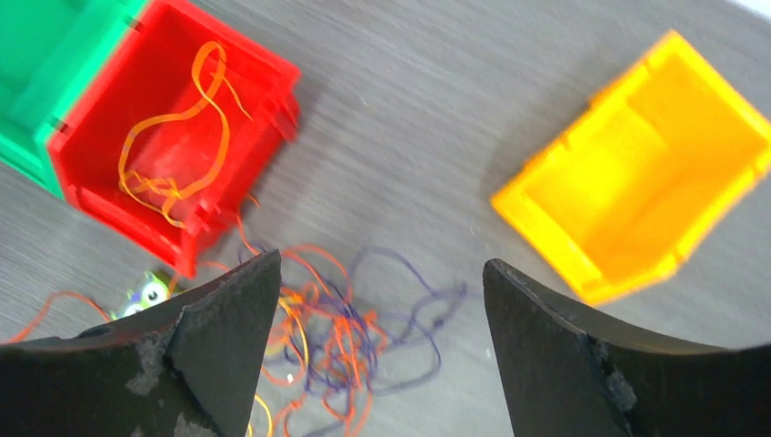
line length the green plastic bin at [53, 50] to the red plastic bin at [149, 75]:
13 cm
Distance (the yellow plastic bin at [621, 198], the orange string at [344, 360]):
29 cm
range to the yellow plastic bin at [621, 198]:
36 cm
